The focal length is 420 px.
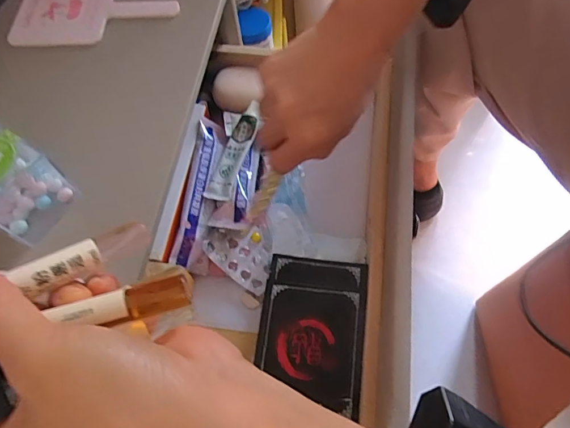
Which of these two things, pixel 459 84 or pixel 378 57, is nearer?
pixel 378 57

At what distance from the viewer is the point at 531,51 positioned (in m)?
0.386

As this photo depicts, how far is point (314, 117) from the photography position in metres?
0.274

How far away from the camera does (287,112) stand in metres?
0.273

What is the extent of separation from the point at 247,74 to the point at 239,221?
183mm

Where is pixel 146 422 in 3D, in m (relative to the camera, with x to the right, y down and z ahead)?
(-0.042, 0.063, 0.126)

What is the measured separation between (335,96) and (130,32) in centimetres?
24.8

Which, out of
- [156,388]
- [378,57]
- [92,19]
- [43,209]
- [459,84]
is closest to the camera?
[156,388]

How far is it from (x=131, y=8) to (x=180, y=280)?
13.38 inches

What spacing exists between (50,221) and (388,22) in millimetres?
283

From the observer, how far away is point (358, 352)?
34.0 cm

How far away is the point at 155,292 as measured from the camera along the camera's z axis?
0.566 ft

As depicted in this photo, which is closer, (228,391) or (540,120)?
(228,391)

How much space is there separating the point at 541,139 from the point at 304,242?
0.260 meters

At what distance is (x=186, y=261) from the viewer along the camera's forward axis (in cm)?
39.3

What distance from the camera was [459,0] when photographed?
0.320 metres

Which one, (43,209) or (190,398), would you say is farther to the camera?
(43,209)

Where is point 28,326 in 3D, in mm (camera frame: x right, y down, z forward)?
(-88, 38, 143)

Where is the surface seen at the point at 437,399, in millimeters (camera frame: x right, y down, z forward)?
(76, 92, 204)

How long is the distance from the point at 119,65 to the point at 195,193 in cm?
15.8

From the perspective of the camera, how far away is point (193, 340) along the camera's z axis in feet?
0.541

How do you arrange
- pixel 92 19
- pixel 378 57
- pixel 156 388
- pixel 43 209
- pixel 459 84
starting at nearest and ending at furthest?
pixel 156 388
pixel 378 57
pixel 43 209
pixel 92 19
pixel 459 84

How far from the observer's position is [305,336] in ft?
1.149
